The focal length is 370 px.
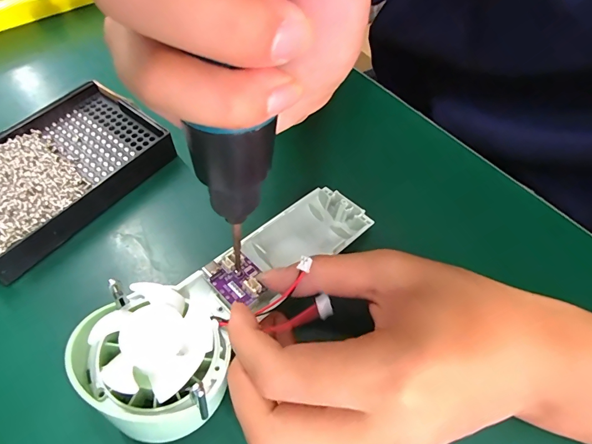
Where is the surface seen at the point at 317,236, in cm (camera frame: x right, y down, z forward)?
(1.3, 0.9, 23.4)

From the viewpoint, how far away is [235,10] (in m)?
0.082

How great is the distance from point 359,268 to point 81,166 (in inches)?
7.68

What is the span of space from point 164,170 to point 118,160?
0.031 m

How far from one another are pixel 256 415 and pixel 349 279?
0.068m

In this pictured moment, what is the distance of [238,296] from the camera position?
0.612ft

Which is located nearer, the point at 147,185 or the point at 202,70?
the point at 202,70

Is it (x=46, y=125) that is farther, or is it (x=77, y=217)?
(x=46, y=125)

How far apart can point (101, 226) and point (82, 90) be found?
0.373 ft

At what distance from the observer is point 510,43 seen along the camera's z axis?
0.830 feet

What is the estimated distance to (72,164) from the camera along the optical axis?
0.236m

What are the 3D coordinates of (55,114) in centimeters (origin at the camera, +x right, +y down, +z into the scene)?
(-17.7, -7.9, 25.7)

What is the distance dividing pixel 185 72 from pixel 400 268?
0.390ft

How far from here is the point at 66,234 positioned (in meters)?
0.218

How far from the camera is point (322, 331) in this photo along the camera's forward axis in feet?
0.673

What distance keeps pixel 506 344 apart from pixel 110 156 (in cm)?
24.7

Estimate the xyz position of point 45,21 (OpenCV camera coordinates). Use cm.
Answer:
(-24.7, -19.8, 34.3)

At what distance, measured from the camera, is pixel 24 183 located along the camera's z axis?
21.6 cm

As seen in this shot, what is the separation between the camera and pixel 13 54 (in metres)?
0.318

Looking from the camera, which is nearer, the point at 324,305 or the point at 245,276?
the point at 324,305

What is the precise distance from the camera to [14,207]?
205 mm

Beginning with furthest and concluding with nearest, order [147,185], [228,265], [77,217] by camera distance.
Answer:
1. [147,185]
2. [77,217]
3. [228,265]

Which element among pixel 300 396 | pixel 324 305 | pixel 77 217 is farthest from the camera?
pixel 77 217
